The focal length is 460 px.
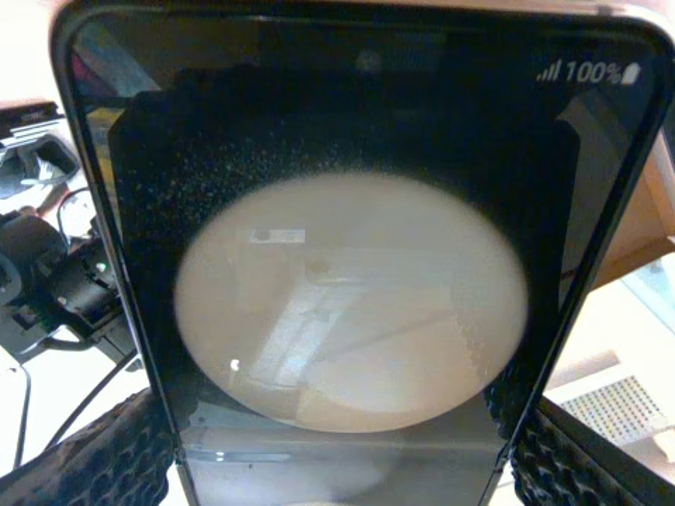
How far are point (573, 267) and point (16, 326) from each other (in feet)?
1.585

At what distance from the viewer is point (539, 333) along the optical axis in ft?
0.243

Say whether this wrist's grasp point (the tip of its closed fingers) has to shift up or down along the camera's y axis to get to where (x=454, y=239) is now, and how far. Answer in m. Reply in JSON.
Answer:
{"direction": "up", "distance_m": 0.036}

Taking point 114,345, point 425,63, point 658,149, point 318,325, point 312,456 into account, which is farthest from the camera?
point 658,149

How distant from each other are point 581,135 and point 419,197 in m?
0.021

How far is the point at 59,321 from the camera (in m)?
0.427

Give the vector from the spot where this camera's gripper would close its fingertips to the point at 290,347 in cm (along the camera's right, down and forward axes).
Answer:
(-1.0, -1.8, -1.8)

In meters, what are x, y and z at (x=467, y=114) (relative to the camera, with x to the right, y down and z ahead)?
(0.016, -0.017, 0.055)

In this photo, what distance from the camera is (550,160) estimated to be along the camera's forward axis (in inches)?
2.26

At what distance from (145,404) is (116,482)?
0.046 feet

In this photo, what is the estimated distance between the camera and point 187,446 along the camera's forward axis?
3.71 inches

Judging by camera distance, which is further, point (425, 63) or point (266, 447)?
point (266, 447)

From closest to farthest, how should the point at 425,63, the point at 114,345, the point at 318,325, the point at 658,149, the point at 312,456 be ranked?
the point at 425,63 < the point at 318,325 < the point at 312,456 < the point at 114,345 < the point at 658,149

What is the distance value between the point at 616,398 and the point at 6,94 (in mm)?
2752

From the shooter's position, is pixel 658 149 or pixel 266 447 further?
pixel 658 149

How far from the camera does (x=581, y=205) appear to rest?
0.060 meters

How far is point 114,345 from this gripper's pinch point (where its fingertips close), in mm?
407

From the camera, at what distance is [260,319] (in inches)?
2.90

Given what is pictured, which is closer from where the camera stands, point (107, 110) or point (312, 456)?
point (107, 110)

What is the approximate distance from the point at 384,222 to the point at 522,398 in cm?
4.6

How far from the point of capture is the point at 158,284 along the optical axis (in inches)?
2.78

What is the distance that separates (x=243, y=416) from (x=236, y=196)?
1.84 inches

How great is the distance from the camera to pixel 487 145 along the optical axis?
0.057 m

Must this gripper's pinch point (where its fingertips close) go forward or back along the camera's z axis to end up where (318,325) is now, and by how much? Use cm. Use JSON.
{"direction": "back", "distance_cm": 2.1}

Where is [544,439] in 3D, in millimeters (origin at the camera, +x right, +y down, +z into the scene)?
(38, 34, 83)

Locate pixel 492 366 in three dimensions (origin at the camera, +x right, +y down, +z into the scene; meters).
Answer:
(0.027, 0.020, 0.079)

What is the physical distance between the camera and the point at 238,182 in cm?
6.1
